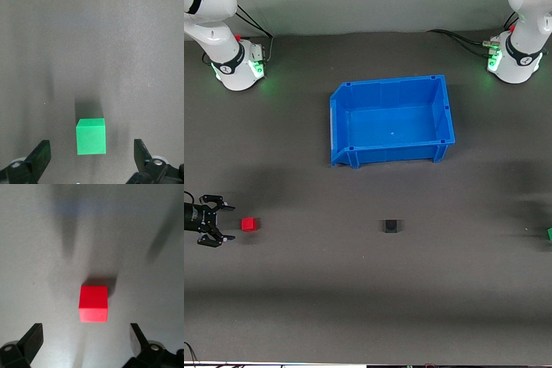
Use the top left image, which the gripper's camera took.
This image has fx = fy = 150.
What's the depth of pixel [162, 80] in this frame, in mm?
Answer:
195 millimetres
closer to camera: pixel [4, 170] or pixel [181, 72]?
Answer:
pixel [4, 170]
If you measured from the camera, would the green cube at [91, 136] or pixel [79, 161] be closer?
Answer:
the green cube at [91, 136]
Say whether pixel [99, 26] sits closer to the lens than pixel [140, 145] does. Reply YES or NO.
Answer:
NO
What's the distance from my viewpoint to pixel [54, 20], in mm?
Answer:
193 millimetres
